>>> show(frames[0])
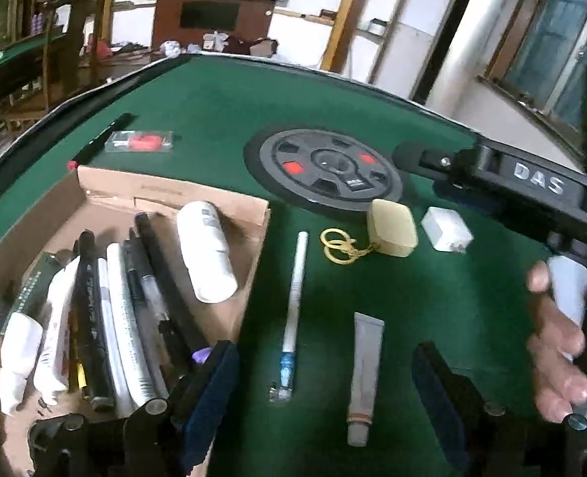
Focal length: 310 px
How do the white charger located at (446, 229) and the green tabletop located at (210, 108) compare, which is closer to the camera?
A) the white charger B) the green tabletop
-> A
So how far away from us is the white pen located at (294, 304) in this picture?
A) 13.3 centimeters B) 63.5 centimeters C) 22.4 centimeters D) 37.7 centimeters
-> C
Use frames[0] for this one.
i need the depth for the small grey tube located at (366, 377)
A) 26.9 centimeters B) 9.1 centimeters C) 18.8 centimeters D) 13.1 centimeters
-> C
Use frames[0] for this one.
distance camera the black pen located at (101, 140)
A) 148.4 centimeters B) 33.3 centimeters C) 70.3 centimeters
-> B
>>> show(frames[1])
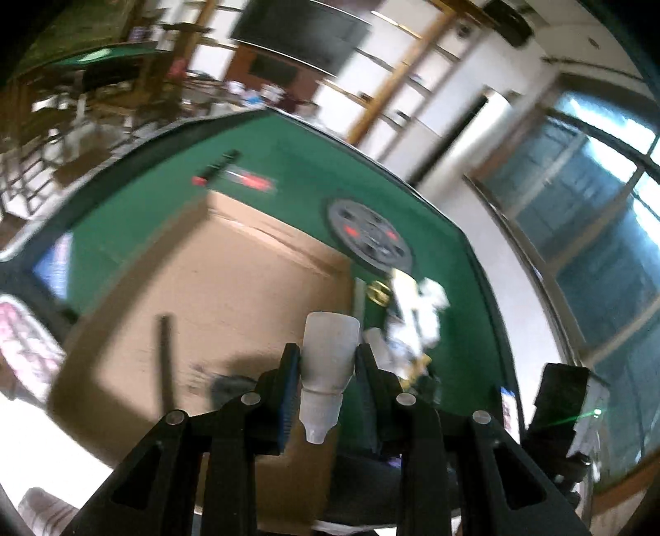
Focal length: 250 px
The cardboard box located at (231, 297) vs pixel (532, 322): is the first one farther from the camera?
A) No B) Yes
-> A
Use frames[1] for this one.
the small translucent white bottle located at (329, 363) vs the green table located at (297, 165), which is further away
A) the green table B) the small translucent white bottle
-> A
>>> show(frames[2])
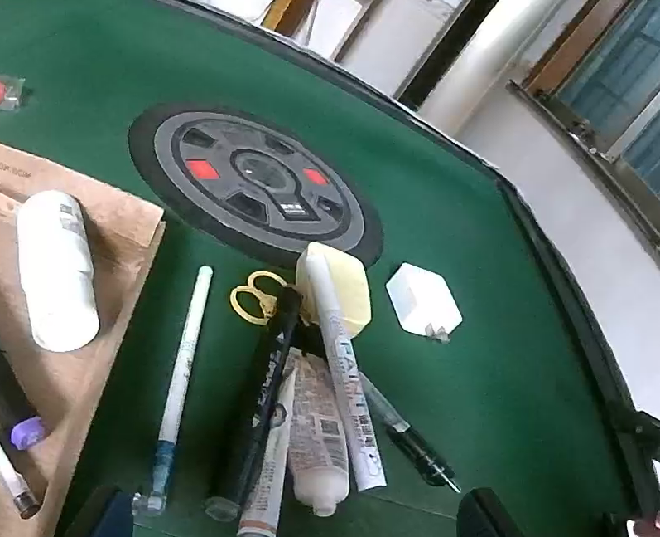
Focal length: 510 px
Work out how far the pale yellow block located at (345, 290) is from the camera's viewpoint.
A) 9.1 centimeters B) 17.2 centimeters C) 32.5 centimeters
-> C
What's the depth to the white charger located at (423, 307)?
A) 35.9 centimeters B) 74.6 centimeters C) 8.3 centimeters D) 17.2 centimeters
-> A
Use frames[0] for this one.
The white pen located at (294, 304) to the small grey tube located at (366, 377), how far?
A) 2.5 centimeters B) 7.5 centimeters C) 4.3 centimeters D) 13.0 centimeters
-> B
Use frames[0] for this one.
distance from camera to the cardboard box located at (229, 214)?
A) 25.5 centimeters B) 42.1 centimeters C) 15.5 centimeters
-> A
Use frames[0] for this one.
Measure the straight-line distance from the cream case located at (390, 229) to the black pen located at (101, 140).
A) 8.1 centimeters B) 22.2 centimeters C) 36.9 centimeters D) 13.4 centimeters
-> C
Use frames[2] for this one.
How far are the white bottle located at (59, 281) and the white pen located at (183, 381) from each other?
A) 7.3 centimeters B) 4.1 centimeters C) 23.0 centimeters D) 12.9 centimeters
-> A
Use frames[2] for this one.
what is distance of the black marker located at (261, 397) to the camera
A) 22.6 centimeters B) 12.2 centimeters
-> A
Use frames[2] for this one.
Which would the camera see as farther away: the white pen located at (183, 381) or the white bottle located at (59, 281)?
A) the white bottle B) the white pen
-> B
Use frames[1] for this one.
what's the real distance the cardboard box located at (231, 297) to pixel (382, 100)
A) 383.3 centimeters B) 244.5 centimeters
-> B
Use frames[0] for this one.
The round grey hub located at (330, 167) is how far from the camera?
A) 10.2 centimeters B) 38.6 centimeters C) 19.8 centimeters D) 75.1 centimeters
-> B
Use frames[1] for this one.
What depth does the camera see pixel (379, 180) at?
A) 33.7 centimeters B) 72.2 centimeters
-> B
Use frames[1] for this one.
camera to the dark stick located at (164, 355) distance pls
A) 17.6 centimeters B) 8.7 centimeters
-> A
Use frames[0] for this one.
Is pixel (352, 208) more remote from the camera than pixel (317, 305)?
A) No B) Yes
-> B
